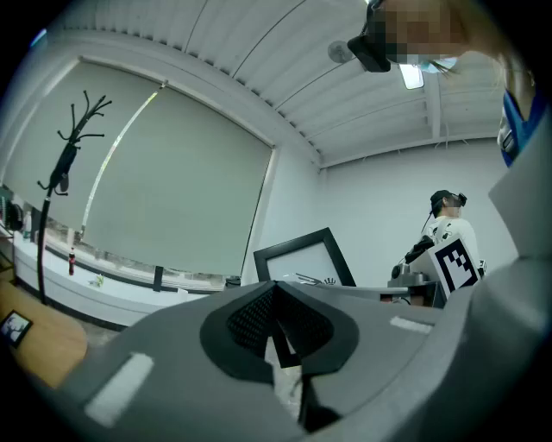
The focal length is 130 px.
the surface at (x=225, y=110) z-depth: 55.9 inches.
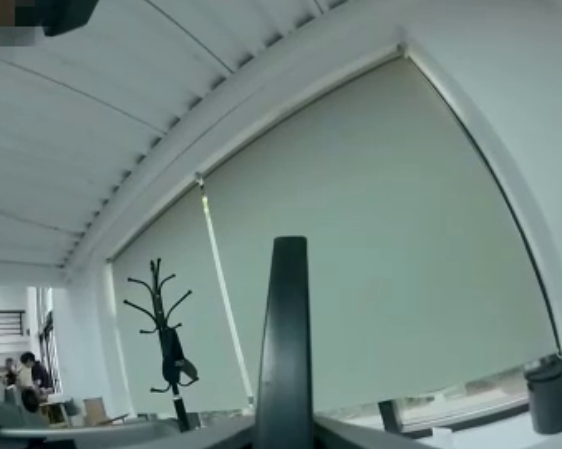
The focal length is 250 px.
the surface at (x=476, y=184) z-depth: 45.2 inches.
